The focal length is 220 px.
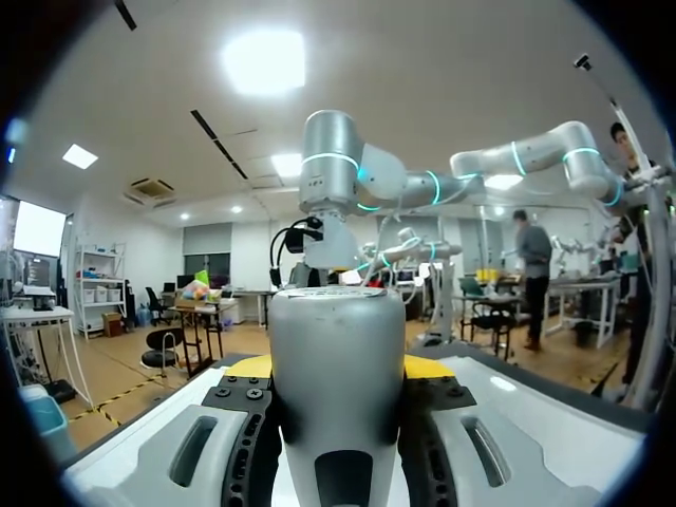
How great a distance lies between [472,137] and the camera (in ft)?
7.123

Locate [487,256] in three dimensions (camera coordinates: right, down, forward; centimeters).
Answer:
(299.8, -10.7, 396.2)

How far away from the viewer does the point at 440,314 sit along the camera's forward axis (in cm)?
195.1

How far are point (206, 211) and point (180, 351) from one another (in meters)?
3.168

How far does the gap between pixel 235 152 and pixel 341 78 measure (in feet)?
5.530

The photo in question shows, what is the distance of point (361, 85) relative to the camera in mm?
1544

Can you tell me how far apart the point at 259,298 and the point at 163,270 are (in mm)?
2569

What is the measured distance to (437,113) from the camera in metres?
1.853

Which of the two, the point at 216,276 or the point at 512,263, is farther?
the point at 216,276

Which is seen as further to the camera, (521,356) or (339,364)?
(521,356)

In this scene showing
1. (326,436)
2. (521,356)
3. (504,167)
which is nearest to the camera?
(326,436)

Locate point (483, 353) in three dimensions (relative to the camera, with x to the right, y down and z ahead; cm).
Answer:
(35.1, 23.1, 44.7)

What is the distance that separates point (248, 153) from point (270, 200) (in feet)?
4.821

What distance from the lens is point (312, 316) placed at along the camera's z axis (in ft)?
0.219

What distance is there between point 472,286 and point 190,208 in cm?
505.0

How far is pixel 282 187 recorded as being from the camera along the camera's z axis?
3621mm

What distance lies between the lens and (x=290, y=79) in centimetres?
135.5

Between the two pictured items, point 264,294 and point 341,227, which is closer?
point 341,227

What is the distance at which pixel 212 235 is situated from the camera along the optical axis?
15.029 ft

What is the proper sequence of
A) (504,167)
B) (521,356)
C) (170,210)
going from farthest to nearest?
(170,210), (521,356), (504,167)

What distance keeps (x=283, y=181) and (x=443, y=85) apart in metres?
2.801

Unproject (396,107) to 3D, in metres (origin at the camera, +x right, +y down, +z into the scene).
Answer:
(0.543, -1.570, 1.838)

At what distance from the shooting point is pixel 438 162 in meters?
2.891
